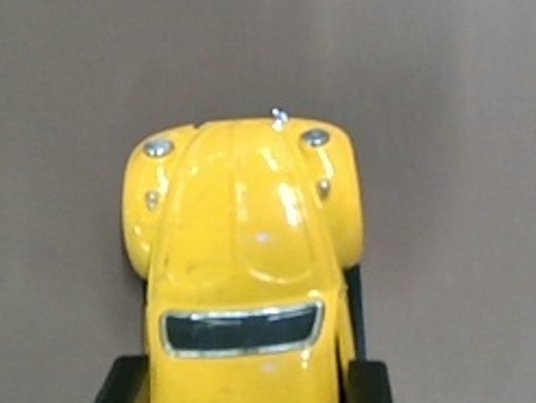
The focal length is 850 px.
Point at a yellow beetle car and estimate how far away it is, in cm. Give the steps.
Pixel: (240, 208)
Edge pixels: (151, 368), (345, 368)
Size in pixels = 345 - 151 = 194 px
True size ≈ 3.5 cm
Distance = focal length * true size / size in pixels = 850 * 3.5 / 194 = 15.3 cm
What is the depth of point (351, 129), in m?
0.179
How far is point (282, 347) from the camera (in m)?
0.147
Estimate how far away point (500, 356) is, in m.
0.178
